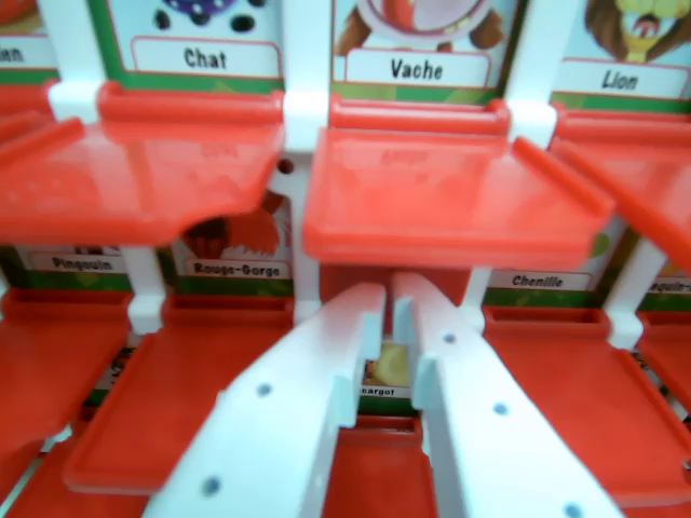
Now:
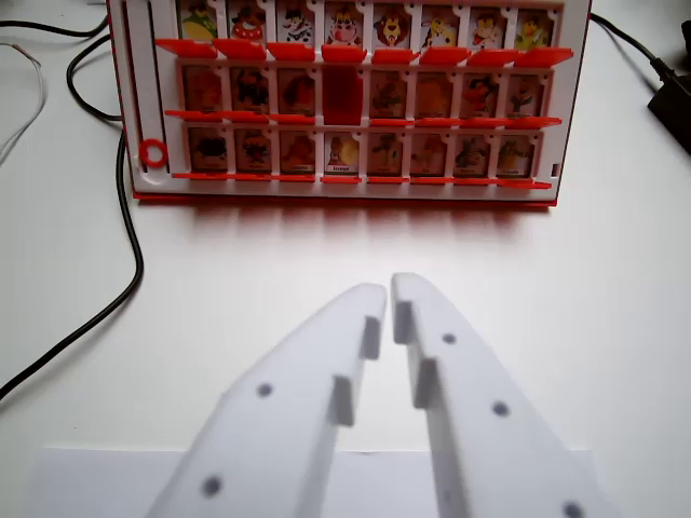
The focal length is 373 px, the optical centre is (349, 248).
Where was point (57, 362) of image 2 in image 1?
out of view
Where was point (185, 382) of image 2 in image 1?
out of view
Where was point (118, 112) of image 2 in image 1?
out of view
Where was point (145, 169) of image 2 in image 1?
out of view
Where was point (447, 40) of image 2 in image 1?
out of view
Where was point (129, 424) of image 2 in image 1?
out of view
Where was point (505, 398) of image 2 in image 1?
on the gripper
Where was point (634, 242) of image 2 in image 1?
out of view
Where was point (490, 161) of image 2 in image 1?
out of view
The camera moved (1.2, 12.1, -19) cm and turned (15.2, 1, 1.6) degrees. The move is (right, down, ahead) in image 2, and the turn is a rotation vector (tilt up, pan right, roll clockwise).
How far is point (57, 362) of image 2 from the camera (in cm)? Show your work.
Match in image 1: out of view, so can't triangulate
Depth by eye ≈ 21.5 cm
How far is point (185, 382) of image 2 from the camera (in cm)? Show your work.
Match in image 1: out of view, so can't triangulate
Depth by eye ≈ 21.4 cm
